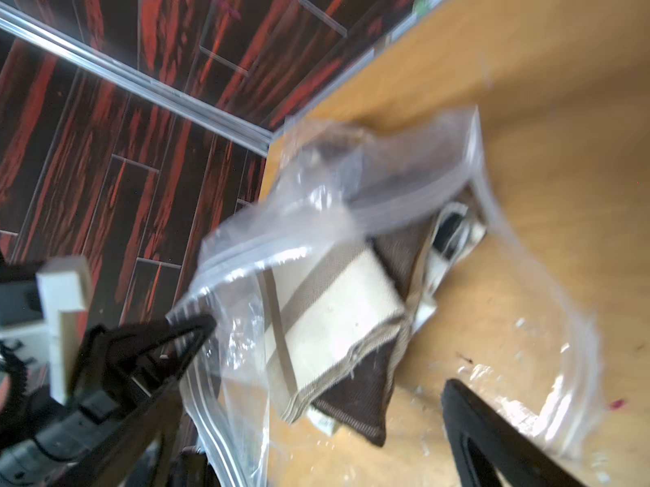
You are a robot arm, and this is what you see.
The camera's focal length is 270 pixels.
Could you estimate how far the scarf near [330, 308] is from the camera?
roughly 0.270 m

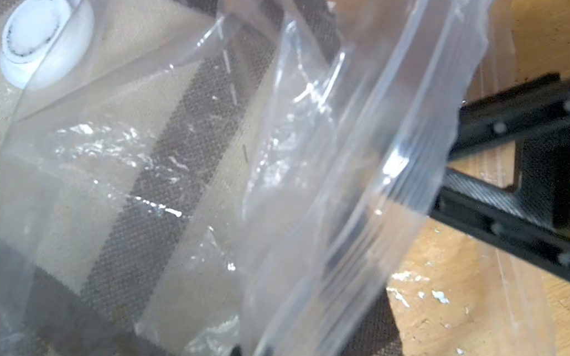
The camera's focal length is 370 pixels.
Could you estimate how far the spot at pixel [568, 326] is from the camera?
roughly 0.259 m

